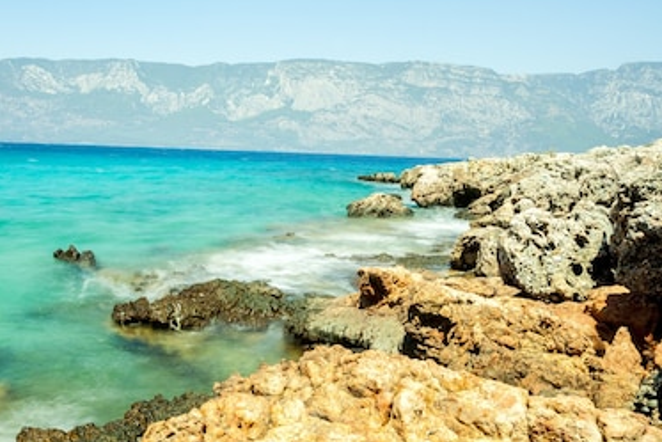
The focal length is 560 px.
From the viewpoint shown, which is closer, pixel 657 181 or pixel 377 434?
pixel 377 434

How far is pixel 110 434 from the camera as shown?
7.45 meters

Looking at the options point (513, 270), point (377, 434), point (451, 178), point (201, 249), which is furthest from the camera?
point (451, 178)

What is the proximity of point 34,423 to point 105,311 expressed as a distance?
5.68 meters

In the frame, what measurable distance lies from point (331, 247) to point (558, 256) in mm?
13809

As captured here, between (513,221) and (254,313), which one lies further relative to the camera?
(254,313)

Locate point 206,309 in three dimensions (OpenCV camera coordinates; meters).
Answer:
(-3.02, 2.16, 13.38)

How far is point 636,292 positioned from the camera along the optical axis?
25.2 ft

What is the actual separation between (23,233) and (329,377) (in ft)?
80.0

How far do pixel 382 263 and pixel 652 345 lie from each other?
1240 cm

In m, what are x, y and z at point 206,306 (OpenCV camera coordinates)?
(-3.04, 2.09, 13.49)

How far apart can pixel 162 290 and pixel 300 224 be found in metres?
14.8

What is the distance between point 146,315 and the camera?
13002 mm

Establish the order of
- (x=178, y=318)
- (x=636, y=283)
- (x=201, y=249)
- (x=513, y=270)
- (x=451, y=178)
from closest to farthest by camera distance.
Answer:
(x=636, y=283)
(x=513, y=270)
(x=178, y=318)
(x=201, y=249)
(x=451, y=178)

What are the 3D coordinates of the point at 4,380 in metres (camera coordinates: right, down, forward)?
(-6.14, 3.01, 10.21)

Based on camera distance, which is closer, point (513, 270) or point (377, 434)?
point (377, 434)

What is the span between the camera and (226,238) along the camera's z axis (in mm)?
25478

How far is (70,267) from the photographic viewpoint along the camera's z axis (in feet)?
63.1

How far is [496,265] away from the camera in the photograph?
543 inches

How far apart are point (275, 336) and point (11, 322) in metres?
6.74

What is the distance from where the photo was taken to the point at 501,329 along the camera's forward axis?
25.5ft

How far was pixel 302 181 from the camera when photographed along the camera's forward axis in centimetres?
6815

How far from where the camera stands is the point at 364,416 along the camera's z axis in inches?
203
